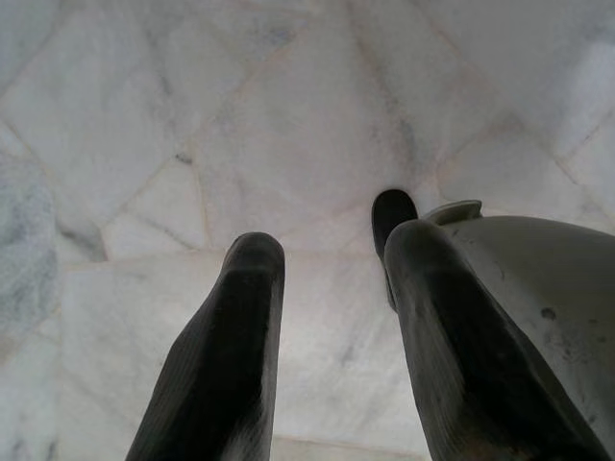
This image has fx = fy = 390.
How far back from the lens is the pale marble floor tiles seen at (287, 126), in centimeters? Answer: About 60.9 cm.
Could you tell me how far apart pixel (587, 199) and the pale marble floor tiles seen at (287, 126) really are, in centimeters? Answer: 45.6 cm or so.
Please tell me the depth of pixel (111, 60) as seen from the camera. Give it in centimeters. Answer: Close to 64.0 cm.
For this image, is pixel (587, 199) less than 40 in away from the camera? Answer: yes
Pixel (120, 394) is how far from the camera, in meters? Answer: Estimated at 0.687 m.
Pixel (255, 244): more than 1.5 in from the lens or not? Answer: yes
